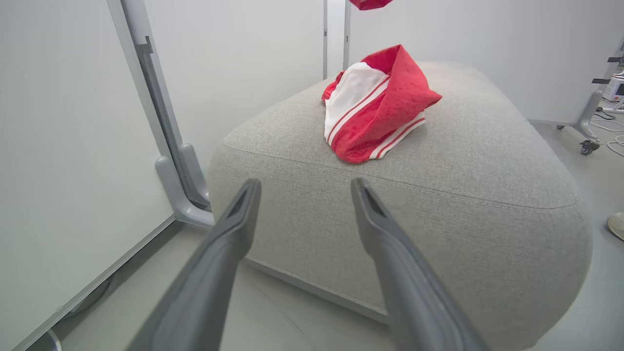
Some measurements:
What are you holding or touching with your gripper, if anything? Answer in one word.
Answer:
Nothing
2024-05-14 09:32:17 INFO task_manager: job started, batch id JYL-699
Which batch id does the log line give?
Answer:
The batch id is JYL-699.
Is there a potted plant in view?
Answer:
No, there isn't.
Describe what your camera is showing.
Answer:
An open gripper is in front of a rounded grey upholstered seat with a crumpled red and white cloth on top, with pale panels behind it.
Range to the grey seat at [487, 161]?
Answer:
About 278 mm.
